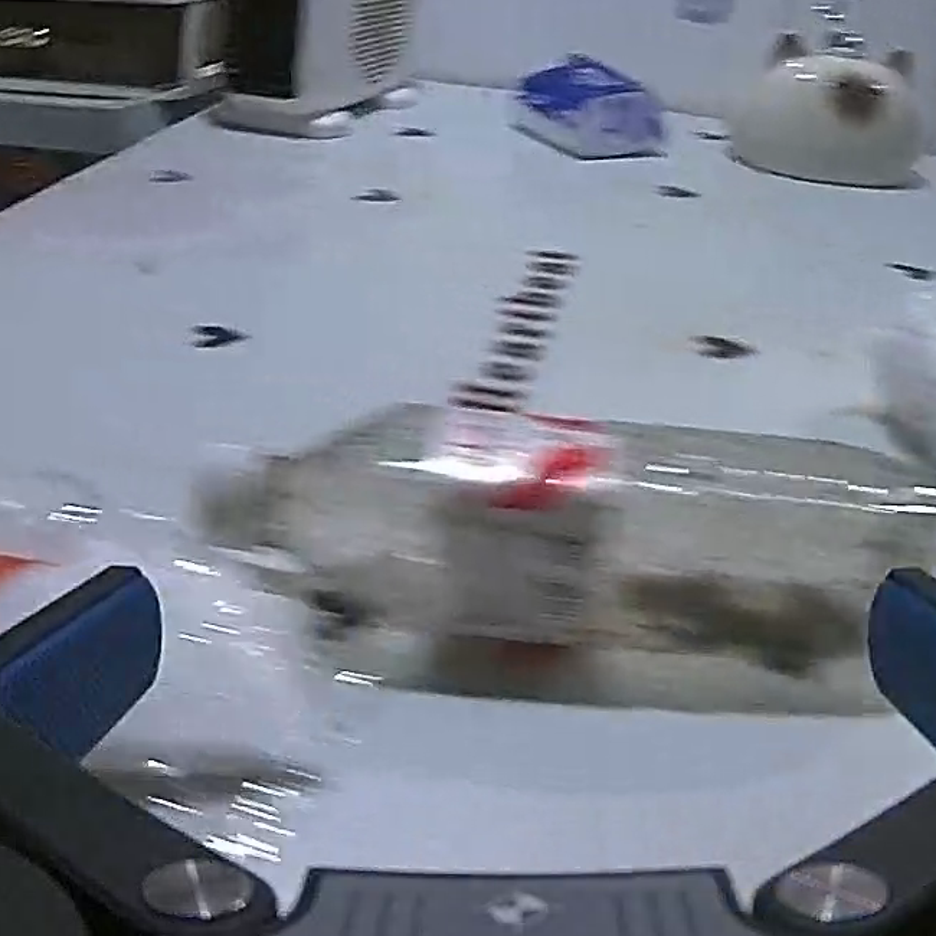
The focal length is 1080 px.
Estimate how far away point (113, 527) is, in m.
0.279
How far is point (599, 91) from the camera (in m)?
0.869
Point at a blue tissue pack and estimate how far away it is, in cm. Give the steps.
Position in the image: (592, 111)
Opposite edges: (524, 78), (663, 147)
Size in the image = √((663 - 524)² + (147 - 78)²) = 155 px
True size ≈ 13.6 cm
Distance from the camera = focal length × true size / size in the image = 1080 × 13.6 / 155 = 94.8 cm
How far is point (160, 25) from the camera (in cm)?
91.5
